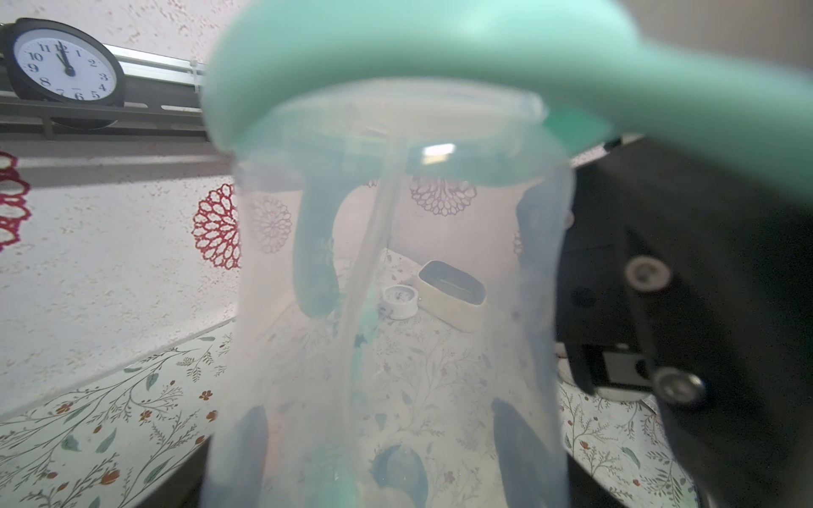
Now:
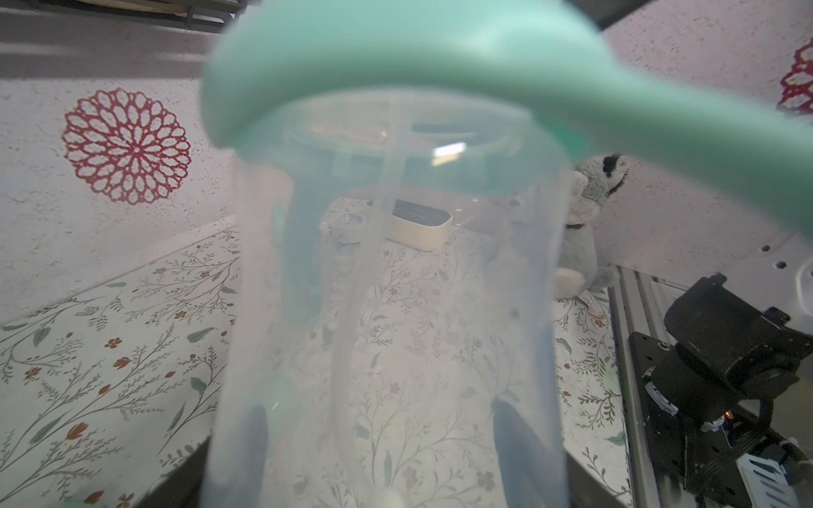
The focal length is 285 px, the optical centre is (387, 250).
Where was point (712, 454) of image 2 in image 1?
moved
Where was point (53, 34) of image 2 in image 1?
[204, 147]
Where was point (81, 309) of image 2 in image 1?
[181, 359]
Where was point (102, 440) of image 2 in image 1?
hidden
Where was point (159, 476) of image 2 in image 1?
out of view
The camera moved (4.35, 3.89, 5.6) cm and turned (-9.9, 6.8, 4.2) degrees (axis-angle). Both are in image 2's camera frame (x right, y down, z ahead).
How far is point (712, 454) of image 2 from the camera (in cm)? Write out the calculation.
Match in image 1: it moved, so can't triangulate
Depth by eye ≈ 29.1 cm
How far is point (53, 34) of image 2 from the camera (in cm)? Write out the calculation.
Match in image 1: (204, 147)
Lens distortion: small, but non-square pixels can throw off triangulation
Depth by eye ≈ 36.1 cm
